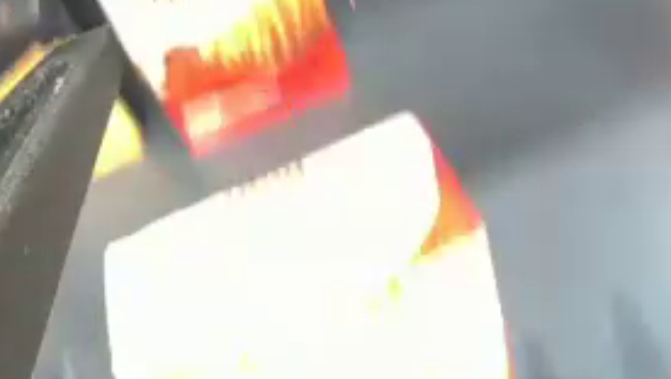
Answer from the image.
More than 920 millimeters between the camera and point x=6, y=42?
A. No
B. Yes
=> A. No
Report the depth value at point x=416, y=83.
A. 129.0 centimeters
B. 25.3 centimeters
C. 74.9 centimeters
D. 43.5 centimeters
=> D. 43.5 centimeters
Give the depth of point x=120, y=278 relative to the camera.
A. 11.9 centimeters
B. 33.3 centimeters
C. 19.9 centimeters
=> C. 19.9 centimeters
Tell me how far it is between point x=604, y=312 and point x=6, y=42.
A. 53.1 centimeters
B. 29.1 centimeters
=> B. 29.1 centimeters
